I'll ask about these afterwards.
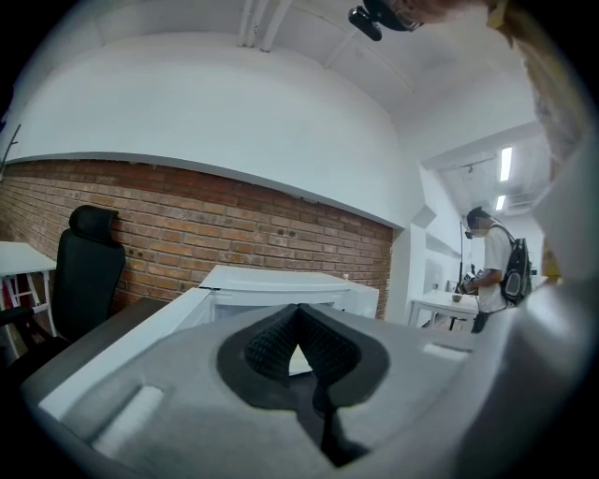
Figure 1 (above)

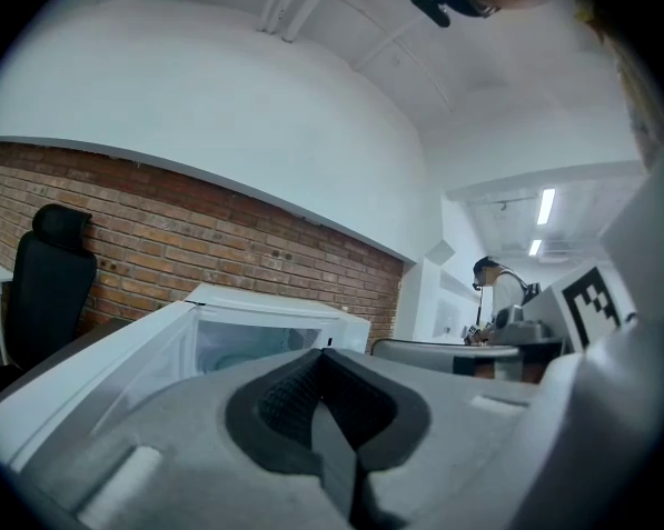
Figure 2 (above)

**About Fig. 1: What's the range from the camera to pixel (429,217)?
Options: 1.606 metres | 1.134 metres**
1.134 metres

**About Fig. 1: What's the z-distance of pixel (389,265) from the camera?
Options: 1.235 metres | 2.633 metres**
1.235 metres

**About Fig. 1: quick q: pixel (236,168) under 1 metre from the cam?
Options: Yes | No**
Yes

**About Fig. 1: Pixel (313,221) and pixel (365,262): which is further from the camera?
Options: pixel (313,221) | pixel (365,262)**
pixel (365,262)

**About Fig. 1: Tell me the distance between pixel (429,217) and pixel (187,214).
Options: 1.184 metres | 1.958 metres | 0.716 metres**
1.958 metres

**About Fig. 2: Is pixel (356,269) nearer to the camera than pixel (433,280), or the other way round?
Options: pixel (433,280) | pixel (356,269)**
pixel (356,269)

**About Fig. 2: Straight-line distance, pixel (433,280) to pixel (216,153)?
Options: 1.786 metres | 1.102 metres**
1.786 metres

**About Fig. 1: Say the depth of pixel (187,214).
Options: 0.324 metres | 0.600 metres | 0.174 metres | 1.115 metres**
0.600 metres

